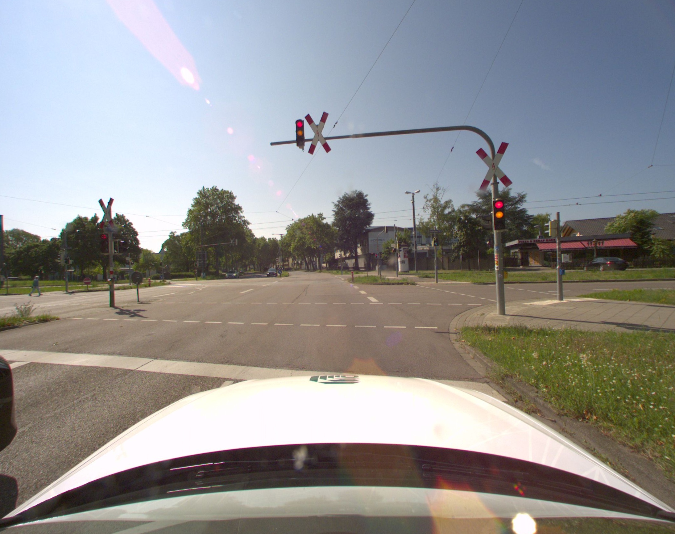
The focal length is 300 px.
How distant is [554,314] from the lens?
326 inches

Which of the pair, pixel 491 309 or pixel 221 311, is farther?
pixel 221 311

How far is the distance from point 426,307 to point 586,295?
23.1 feet

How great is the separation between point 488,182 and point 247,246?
235ft

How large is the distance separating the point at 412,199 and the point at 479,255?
11102mm

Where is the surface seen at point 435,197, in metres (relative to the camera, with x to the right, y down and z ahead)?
(15.33, -10.66, 46.92)

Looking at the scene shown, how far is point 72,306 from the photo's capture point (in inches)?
538

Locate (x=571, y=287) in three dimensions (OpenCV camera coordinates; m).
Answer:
(11.52, 0.97, 15.05)

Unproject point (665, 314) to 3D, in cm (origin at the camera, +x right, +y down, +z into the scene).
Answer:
(848, 120, 798)

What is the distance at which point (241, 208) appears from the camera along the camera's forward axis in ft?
202

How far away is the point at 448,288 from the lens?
644 inches

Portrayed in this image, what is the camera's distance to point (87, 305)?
13.7 meters

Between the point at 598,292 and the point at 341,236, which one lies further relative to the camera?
the point at 341,236

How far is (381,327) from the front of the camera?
7.11 m

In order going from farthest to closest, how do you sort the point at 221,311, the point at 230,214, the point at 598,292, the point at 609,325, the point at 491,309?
1. the point at 230,214
2. the point at 598,292
3. the point at 221,311
4. the point at 491,309
5. the point at 609,325

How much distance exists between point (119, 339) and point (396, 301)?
8.78 meters

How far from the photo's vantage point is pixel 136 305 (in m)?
12.7

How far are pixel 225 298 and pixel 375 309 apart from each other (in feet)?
26.7

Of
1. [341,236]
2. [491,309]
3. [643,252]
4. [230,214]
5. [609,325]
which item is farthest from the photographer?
[341,236]

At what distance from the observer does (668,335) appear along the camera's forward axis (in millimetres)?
4940

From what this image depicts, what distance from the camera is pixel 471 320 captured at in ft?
25.3

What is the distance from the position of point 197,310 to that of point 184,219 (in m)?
55.5

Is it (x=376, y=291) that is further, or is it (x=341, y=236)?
(x=341, y=236)
